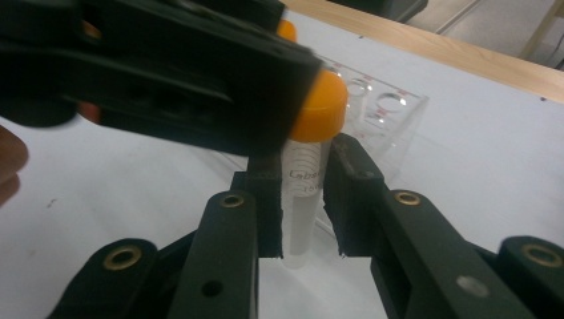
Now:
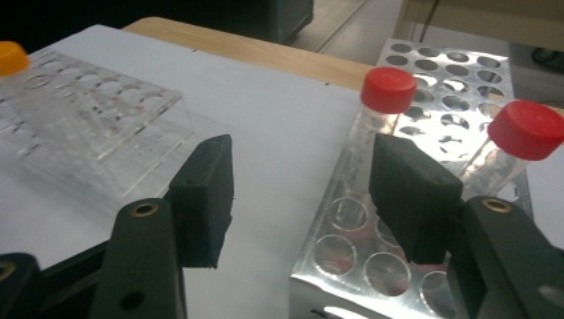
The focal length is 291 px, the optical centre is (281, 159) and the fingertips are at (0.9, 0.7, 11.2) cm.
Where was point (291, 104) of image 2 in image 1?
[499, 120]
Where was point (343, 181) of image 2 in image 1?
out of view
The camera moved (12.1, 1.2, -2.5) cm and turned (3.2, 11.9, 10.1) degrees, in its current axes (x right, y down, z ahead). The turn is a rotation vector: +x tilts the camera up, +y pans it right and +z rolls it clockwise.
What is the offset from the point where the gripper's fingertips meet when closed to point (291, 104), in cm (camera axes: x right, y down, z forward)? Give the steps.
In image 1: (499, 120)
Lens distortion: small
Corrected for the turn = (499, 120) rotated by (-3.2, -11.9, -10.1) degrees = (408, 112)
Shift in x = 408 - 291 = 117 px
Pixels from centre = 408 - 281 = 127 px
Depth = (focal length · move right - pixels from centre · move ahead) / shift = (291 · 12.1 - 127 · (-2.5)) / 117 = (3521.1 - (-317.5)) / 117 = 3838.6 / 117 = 32.8 cm
Right of the camera = (x - centre x) · depth / focal length = (291 - 281) · 32.8 / 291 = 1.1 cm
Down from the camera = (y - centre y) · depth / focal length = (104 - 159) · 32.8 / 291 = -6.2 cm
From the fingertips = (right, down, depth) - fingertips = (1.1, -6.2, 32.8) - (0.9, 0.7, 11.2) = (0.2, -6.9, 21.6) cm
Between the fingers? no
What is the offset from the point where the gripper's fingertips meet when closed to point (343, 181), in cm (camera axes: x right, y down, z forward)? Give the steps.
In image 1: out of view, so can't triangulate
Estimated depth ≈ 16.0 cm
Right of the camera = (x - centre x) · depth / focal length = (343 - 281) · 16.0 / 291 = 3.4 cm
Down from the camera = (y - centre y) · depth / focal length = (181 - 159) · 16.0 / 291 = 1.2 cm
From the fingertips = (right, down, depth) - fingertips = (3.4, 1.2, 16.0) - (0.9, 0.7, 11.2) = (2.5, 0.5, 4.8) cm
Between the fingers? no
